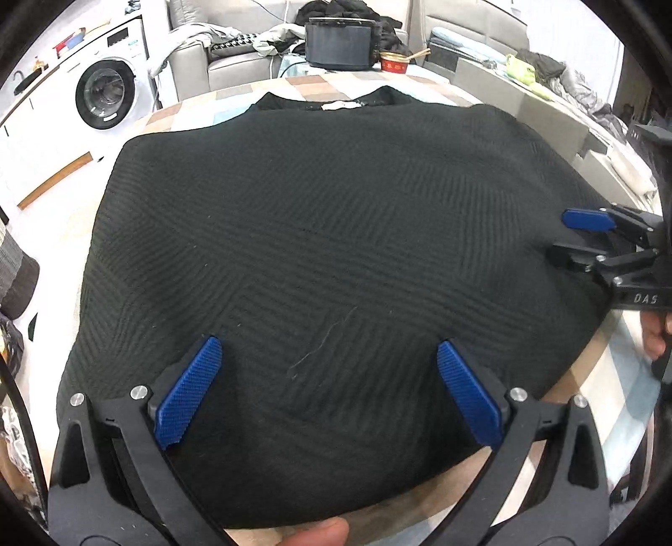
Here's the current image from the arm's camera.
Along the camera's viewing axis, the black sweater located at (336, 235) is 14.3 centimetres out.
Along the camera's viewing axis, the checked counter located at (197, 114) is 30.3 centimetres out.
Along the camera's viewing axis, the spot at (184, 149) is 19.8 centimetres out.
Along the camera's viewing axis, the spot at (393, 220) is 15.0 centimetres out.
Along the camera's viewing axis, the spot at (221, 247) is 13.8 centimetres out.
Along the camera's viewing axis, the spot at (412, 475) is 8.0 centimetres out.
